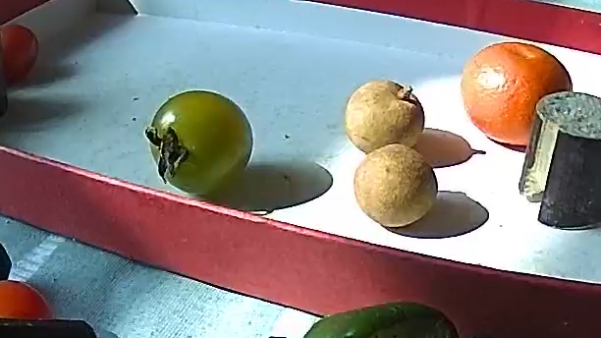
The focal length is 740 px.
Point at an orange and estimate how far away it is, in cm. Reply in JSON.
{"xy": [508, 81], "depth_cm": 26.8}
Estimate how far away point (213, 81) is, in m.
0.319
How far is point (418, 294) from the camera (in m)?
0.180
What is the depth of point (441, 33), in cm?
34.5
